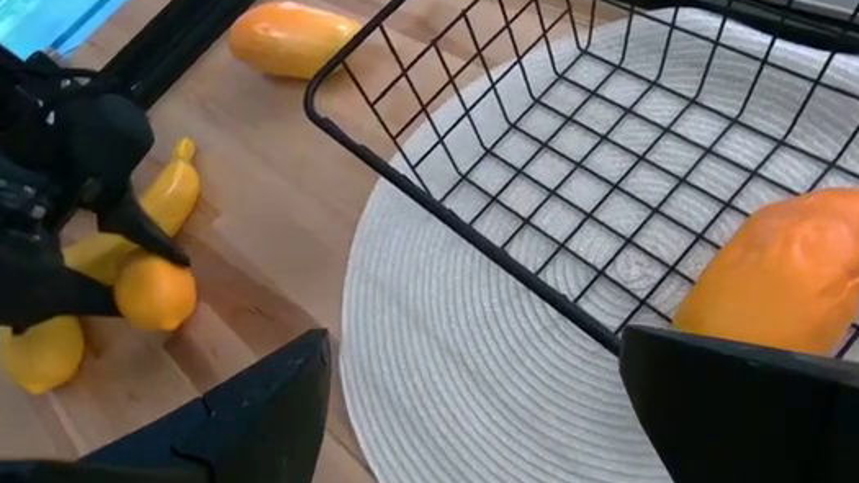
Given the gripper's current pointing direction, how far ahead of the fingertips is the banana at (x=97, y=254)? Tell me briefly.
About 274 mm.
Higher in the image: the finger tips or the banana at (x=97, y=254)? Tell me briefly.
In the image, the banana at (x=97, y=254) appears higher than the finger tips.
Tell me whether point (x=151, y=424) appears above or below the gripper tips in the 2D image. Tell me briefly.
Point (x=151, y=424) appears below the gripper tips in the 2D image.
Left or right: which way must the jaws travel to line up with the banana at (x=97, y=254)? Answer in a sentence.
Pretty sure it's left.
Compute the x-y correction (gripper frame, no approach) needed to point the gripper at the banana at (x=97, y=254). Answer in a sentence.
It's 260 mm to the left and 80 mm down in the gripper's frame.
